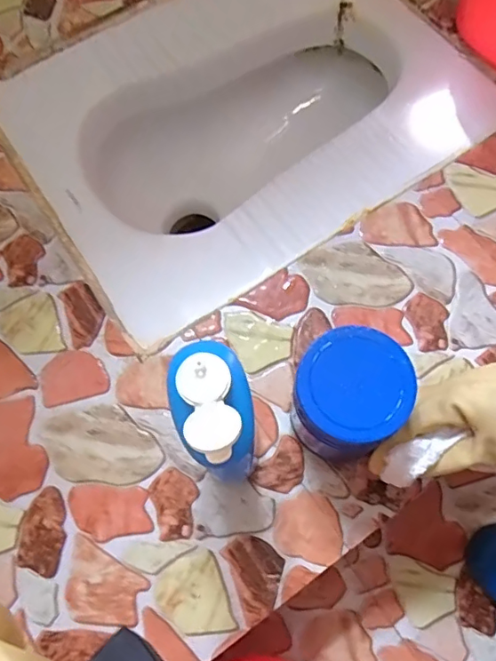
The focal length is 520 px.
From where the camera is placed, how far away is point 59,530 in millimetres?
464

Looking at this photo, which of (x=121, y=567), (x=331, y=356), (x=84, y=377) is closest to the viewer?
(x=331, y=356)

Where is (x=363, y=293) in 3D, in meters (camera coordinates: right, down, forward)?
(0.119, -0.038, 0.530)

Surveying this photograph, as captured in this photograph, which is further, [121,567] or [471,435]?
[121,567]

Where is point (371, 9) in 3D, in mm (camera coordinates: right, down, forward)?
(164, -426, 688)

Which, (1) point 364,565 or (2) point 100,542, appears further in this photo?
(1) point 364,565

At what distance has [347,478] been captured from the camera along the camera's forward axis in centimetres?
47.0

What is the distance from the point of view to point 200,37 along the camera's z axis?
2.354 ft

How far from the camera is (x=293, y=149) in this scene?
2.614 feet

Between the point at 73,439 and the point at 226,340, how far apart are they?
0.17 m

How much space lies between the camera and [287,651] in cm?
53.4

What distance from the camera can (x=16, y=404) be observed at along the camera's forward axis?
0.51 metres

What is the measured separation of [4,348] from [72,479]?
0.15 meters

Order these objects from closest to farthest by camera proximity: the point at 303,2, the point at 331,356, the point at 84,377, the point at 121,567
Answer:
the point at 331,356, the point at 121,567, the point at 84,377, the point at 303,2

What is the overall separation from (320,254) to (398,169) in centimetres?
15.4

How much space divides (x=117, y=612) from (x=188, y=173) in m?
0.58

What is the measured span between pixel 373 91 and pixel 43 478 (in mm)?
693

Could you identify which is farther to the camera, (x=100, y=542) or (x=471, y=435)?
(x=100, y=542)

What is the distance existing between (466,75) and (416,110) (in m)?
0.08

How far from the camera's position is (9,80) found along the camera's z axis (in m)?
0.66

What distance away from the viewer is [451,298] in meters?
0.53

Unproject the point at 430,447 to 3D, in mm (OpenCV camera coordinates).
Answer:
(145, 93, 406)

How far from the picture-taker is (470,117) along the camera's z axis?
0.62m
